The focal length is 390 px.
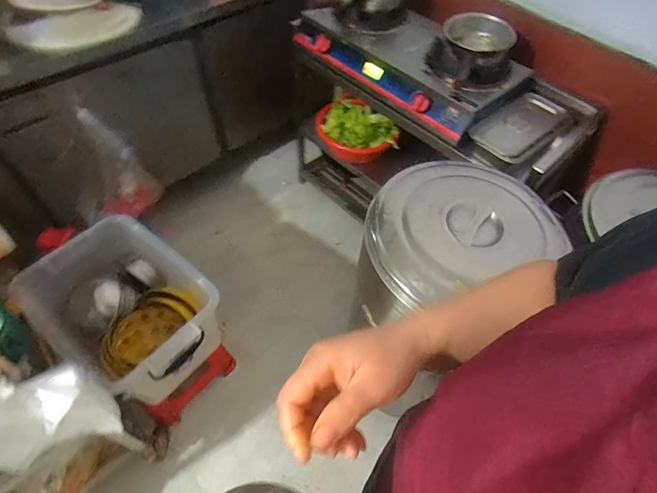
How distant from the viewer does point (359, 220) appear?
1775mm

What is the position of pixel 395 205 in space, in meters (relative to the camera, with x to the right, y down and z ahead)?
(0.143, -0.086, 0.823)

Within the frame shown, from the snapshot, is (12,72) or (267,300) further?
(267,300)

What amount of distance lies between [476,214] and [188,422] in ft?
3.681

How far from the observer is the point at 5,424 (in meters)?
0.642

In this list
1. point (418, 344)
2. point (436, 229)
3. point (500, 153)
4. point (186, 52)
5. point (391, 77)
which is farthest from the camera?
point (186, 52)

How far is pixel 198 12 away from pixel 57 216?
946 mm

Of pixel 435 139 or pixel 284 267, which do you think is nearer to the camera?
pixel 435 139

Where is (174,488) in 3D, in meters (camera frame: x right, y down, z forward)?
(-0.465, 0.733, 1.206)

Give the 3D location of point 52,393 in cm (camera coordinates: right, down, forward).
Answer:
(-45.0, 23.9, 65.8)

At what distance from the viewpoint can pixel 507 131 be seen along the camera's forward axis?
109.6 cm

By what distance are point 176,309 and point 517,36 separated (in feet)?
4.066

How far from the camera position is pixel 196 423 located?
4.305ft

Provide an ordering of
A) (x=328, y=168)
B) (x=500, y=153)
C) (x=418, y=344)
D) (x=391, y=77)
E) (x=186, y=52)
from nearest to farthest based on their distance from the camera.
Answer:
(x=418, y=344) < (x=500, y=153) < (x=391, y=77) < (x=186, y=52) < (x=328, y=168)

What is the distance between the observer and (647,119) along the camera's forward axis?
100.9 centimetres

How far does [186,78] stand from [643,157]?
1.659 m

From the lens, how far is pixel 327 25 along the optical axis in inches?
48.88

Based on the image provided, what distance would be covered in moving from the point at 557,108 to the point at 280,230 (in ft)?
3.804

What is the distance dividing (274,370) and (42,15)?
4.502 feet

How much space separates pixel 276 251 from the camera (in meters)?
1.780

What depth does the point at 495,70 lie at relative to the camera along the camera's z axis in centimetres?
110.0

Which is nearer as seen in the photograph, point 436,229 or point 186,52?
point 436,229

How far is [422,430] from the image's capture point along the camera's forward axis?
0.930ft
